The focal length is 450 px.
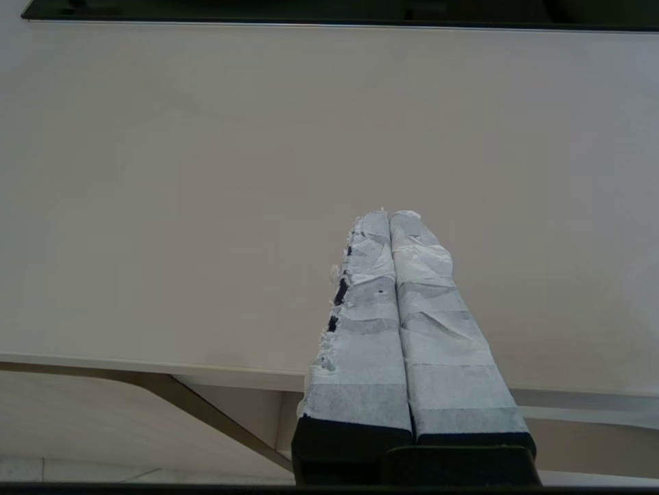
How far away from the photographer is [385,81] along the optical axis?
31.8cm

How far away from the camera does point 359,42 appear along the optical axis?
0.344 m

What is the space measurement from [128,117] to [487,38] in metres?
0.270

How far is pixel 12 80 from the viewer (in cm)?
33.7

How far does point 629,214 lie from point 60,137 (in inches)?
14.09

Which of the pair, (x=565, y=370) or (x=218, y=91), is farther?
(x=218, y=91)

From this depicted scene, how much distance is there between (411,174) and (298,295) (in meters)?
0.104

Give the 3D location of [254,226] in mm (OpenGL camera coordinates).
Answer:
(-42, 12, -255)

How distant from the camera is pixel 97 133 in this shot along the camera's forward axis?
302mm

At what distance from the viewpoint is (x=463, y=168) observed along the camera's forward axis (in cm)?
27.2

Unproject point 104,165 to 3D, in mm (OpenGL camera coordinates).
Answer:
(-140, 51, -286)

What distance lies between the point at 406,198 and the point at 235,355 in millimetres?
129

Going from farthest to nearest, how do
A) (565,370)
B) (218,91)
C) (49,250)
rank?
(218,91) → (49,250) → (565,370)

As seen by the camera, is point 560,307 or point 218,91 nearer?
point 560,307

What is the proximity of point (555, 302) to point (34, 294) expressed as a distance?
267 millimetres

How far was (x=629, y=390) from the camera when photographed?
0.634 ft

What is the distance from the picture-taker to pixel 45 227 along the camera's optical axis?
0.262 meters

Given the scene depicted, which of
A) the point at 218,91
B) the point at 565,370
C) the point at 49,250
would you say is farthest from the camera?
the point at 218,91

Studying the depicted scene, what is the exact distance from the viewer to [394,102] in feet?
1.003

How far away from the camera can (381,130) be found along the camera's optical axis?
0.959 ft

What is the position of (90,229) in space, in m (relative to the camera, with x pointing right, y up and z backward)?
(-0.135, 0.010, -0.259)

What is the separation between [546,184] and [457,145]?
0.194 ft

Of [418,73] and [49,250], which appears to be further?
[418,73]
